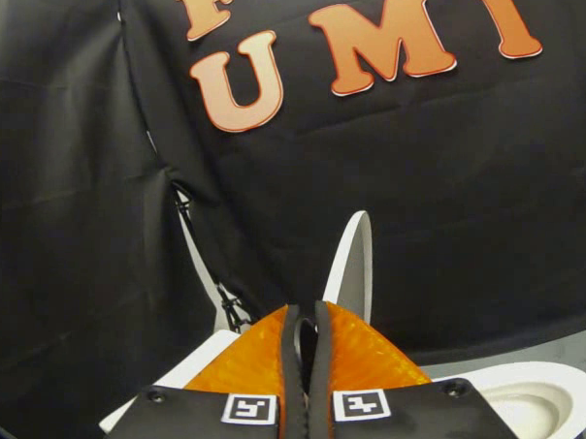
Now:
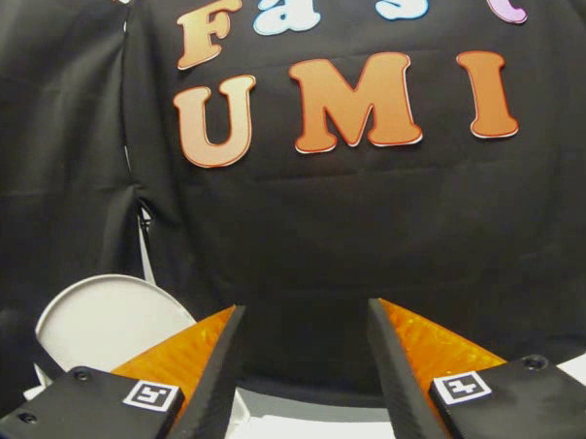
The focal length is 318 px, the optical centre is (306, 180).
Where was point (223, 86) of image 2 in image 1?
[242, 47]
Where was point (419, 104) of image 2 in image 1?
[445, 33]
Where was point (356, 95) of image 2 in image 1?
[382, 32]
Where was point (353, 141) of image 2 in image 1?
[390, 75]
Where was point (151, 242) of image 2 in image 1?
[194, 225]
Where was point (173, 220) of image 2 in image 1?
[211, 198]
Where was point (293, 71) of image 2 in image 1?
[313, 18]
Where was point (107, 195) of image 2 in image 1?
[138, 184]
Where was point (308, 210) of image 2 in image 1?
[359, 156]
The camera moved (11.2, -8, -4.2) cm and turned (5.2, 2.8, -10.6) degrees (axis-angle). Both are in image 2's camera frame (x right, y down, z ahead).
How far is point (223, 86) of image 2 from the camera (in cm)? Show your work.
Same point in image 1: (242, 47)
Lens distortion: too large to triangulate
Depth by eye ≈ 103.3 cm
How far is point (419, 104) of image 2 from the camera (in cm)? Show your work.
Same point in image 1: (445, 33)
Lens distortion: too large to triangulate
Depth by eye ≈ 88.9 cm
